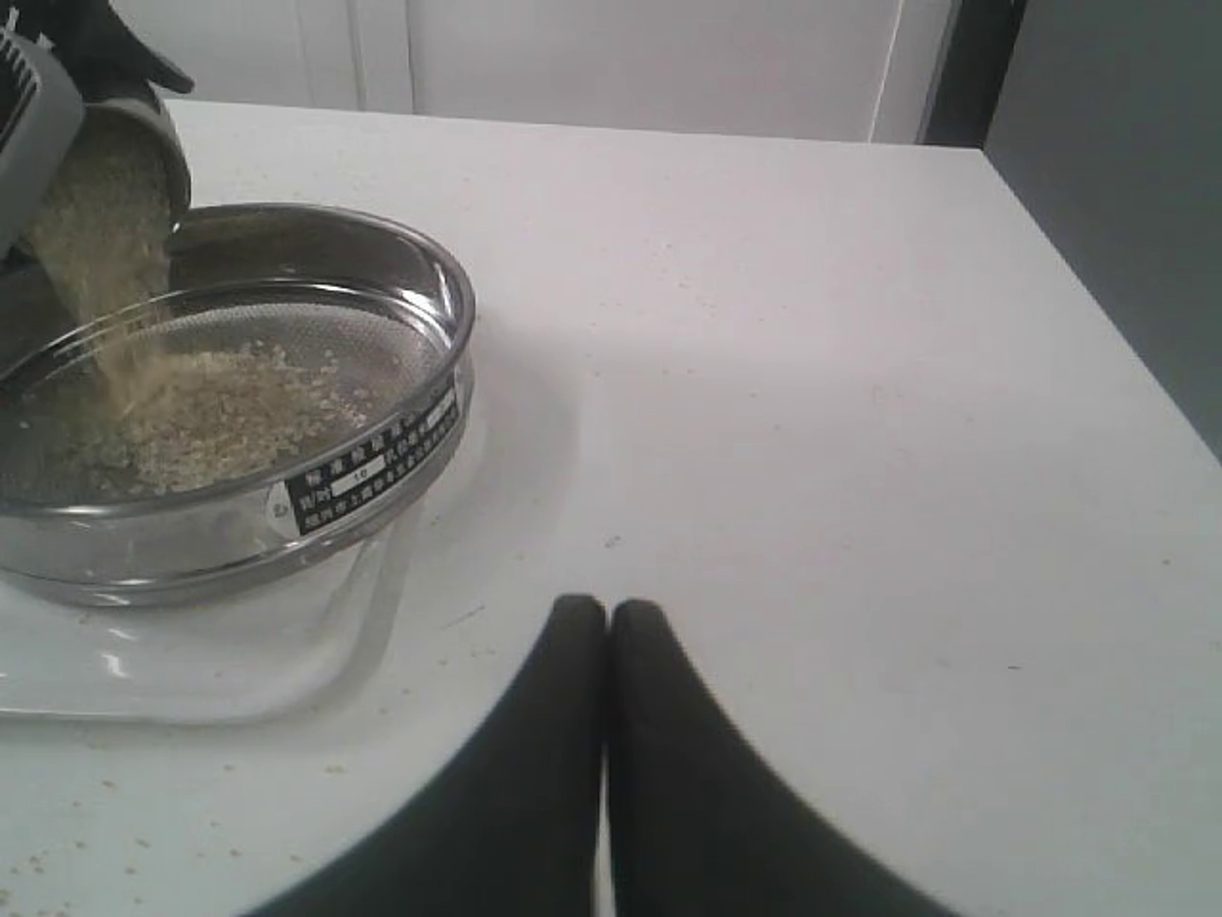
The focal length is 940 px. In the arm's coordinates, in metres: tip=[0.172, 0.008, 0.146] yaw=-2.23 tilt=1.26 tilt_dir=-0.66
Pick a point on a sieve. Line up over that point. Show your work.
Sieve: at (350, 300)
Going straight down, the gripper lands: below the picture
Gap right in the picture ≈ -0.120 m
Gap up in the picture ≈ 0.315 m
Picture right, in the arm's axes = (cos(yaw), sin(yaw)) = (cos(-2.23), sin(-2.23)) = (-0.612, -0.790)
Picture up, in the arm's axes = (-sin(yaw), cos(yaw)) = (0.790, -0.612)
Move = gap right × picture right + gap up × picture up = -0.120 × (-0.612, -0.790) + 0.315 × (0.790, -0.612) = (0.322, -0.098) m
Target = tip + move = (0.172, 0.008) + (0.322, -0.098) = (0.494, -0.090) m
Distance to move = √(0.322² + (-0.098)²) = 0.337 m
Already lined up (within 0.02 m)? 0.337 ≥ 0.02, so no
